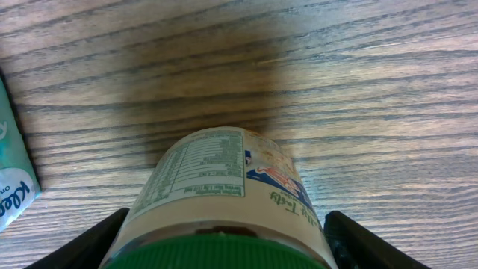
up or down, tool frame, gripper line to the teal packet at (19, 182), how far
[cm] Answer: up 1.0
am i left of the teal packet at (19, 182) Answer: no
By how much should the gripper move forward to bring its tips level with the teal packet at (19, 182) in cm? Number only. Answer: 1.1
